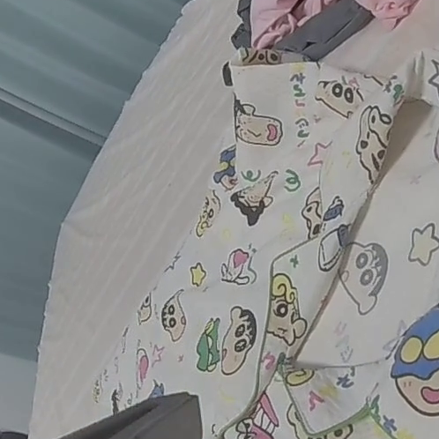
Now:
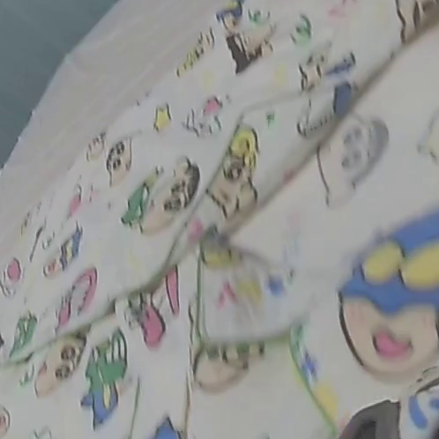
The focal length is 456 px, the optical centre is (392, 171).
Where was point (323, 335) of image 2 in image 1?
[391, 403]
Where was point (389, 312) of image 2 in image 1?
[426, 378]
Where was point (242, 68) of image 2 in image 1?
[254, 220]
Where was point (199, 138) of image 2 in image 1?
[241, 287]
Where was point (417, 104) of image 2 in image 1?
[398, 227]
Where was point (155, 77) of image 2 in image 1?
[173, 236]
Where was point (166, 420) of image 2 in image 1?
out of view
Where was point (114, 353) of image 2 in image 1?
out of view
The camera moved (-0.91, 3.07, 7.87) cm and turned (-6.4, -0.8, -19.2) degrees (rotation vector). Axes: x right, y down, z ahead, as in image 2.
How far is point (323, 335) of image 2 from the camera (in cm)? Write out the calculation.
Same point in image 1: (391, 403)
Lens distortion: too large to triangulate
Estimated depth ≈ 12.5 cm
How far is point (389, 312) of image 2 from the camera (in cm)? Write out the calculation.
Same point in image 1: (426, 378)
Lens distortion: too large to triangulate
Estimated depth ≈ 11.6 cm
